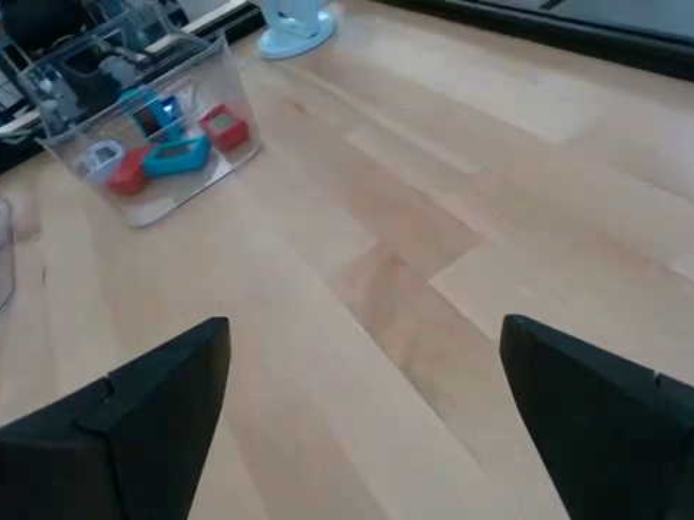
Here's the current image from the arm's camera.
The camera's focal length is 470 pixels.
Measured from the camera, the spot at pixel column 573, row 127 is 13 inches away.
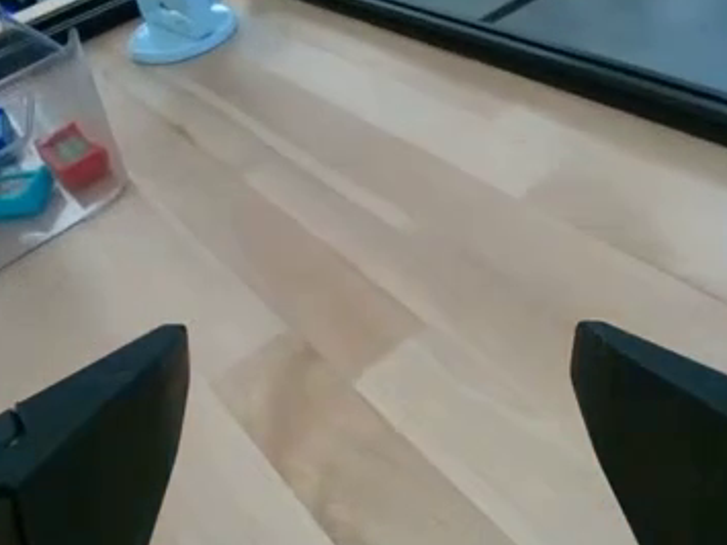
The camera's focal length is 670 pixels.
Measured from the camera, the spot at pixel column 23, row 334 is 14 inches away.
